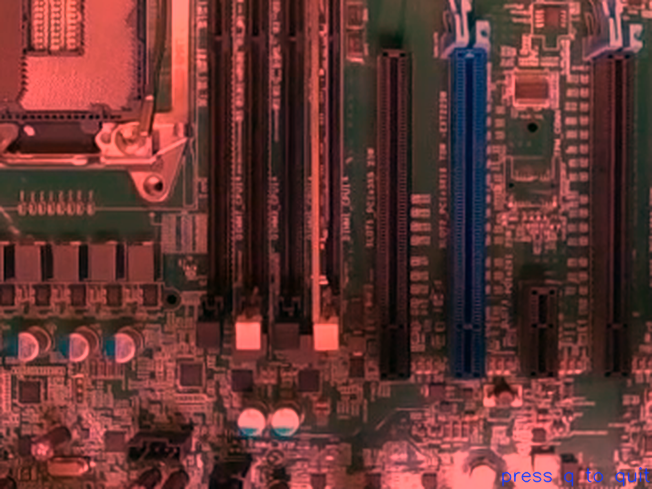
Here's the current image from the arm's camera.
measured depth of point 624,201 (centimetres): 19.8
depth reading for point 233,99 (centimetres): 20.3
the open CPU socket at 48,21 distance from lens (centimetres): 20.5
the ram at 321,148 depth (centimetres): 20.2
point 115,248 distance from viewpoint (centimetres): 20.4
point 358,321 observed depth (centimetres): 20.6
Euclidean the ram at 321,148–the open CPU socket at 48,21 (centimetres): 8.5
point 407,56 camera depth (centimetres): 19.8
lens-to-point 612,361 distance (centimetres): 19.8
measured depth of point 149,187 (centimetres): 20.7
